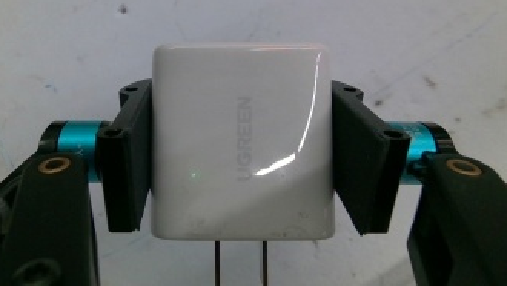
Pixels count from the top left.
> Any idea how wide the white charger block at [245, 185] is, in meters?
0.050
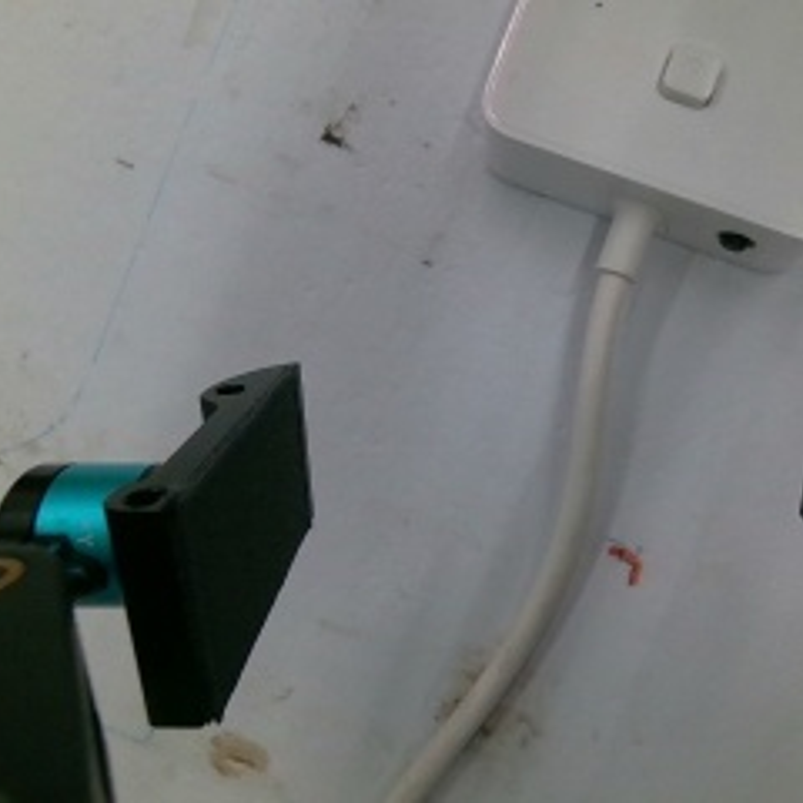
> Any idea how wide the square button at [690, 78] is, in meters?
0.012
